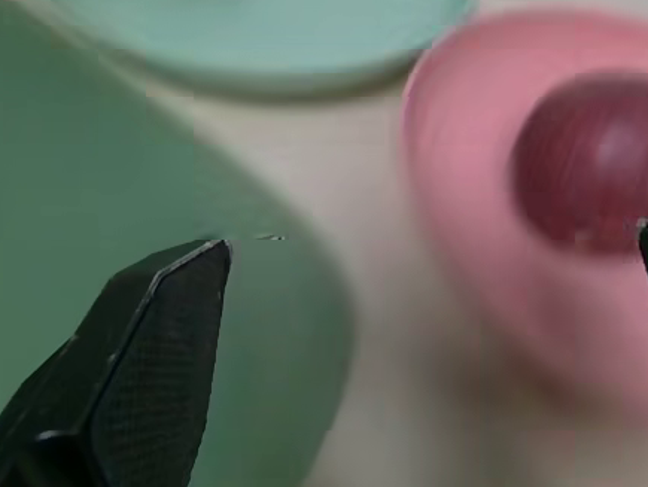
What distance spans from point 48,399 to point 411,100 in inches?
6.84

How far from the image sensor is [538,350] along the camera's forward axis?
0.16 meters

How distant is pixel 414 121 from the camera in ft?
0.69

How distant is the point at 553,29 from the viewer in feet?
0.83

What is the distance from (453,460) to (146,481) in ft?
0.34

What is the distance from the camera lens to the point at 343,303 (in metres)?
0.18

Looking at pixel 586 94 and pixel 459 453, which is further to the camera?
pixel 586 94

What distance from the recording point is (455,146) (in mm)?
213

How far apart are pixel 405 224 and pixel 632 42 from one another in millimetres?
157

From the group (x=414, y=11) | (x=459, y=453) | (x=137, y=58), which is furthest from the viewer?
(x=414, y=11)

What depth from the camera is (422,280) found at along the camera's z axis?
0.611 ft

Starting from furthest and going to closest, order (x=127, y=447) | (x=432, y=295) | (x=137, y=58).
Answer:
1. (x=137, y=58)
2. (x=432, y=295)
3. (x=127, y=447)

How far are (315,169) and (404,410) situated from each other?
3.56 inches

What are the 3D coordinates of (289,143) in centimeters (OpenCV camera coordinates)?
(-1.2, -3.7, 21.6)

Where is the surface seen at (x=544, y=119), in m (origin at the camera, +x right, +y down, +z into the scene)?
(0.076, -0.043, 0.195)

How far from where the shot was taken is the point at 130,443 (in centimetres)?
6.6

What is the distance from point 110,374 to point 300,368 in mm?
104

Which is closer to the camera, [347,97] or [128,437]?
[128,437]

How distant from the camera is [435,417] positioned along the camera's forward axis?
0.16 m

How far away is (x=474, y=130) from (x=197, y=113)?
4.10 inches

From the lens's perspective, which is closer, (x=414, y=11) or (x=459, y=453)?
(x=459, y=453)

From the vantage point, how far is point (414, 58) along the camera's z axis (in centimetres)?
23.1

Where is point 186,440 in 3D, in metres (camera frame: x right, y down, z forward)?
(-0.018, 0.026, 0.081)
